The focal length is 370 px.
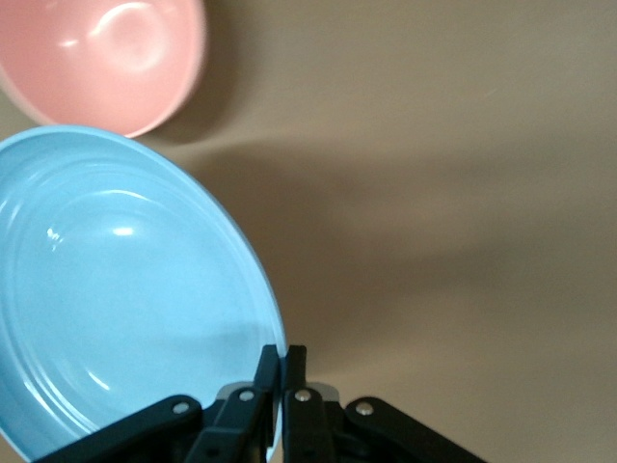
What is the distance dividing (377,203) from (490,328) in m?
0.147

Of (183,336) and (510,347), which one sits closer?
(183,336)

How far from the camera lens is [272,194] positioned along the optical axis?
299mm

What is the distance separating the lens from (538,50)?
26.1 centimetres

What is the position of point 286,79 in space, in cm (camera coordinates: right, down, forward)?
(-1.8, -11.4, 27.6)

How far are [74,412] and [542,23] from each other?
373 millimetres

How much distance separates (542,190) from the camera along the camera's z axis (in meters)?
0.283

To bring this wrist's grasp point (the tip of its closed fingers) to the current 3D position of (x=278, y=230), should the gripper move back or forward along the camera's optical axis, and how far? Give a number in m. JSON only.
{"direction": "forward", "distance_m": 0.142}

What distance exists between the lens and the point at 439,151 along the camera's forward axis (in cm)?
28.1

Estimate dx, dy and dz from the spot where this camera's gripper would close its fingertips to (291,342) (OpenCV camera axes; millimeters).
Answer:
(-6, 38, 168)

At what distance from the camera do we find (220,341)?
17.0cm

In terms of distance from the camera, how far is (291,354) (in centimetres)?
14.8

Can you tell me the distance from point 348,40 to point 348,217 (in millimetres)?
130

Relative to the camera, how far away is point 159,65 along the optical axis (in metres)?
0.271

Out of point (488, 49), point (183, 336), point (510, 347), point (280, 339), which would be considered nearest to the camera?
point (280, 339)

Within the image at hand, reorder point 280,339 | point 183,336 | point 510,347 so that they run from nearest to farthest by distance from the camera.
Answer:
point 280,339
point 183,336
point 510,347

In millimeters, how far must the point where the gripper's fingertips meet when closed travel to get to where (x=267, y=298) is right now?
36

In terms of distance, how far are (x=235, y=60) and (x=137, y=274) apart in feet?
0.597

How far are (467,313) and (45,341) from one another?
0.294 meters

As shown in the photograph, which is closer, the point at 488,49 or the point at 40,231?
the point at 40,231

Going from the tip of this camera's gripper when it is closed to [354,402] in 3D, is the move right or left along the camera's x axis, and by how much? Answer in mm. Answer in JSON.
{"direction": "right", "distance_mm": 24}

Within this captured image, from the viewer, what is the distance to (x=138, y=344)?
17.8 cm

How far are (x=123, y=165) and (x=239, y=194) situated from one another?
0.490ft

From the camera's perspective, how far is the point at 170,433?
10.1 cm

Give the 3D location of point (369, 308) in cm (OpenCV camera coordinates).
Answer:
(5.0, 6.4, 31.8)

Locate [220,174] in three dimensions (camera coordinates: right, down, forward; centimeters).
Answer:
(-7.2, -4.7, 29.7)
